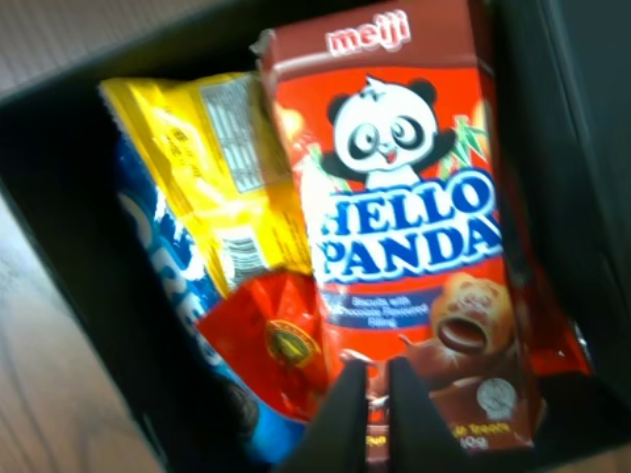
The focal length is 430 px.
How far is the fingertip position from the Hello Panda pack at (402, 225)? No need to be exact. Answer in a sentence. The gap from the gripper tips to the Hello Panda pack at (402, 225) is around 0.06 m.
